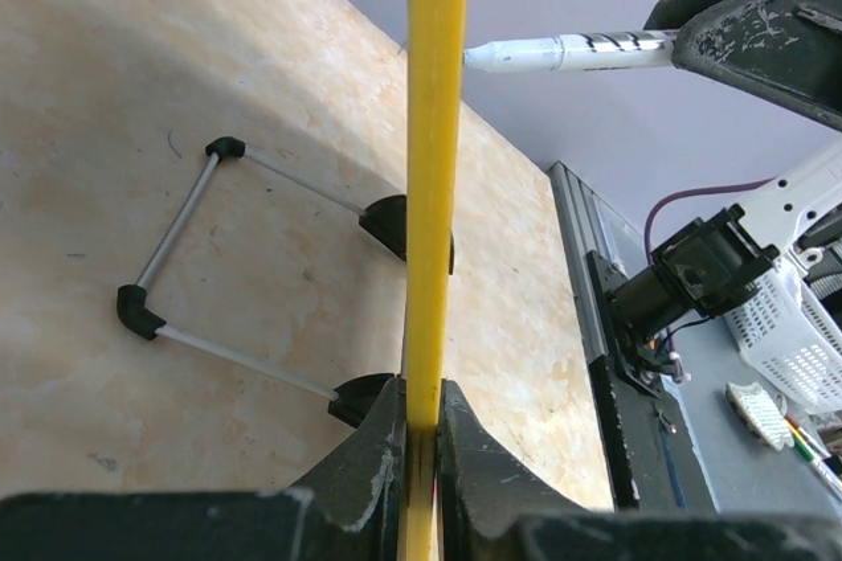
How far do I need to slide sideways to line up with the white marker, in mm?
Right 61 mm.
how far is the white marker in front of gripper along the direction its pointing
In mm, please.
84 mm.
